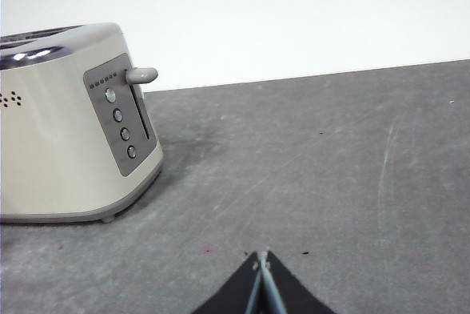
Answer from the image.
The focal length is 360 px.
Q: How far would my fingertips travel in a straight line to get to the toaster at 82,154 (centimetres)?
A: 28.5 cm
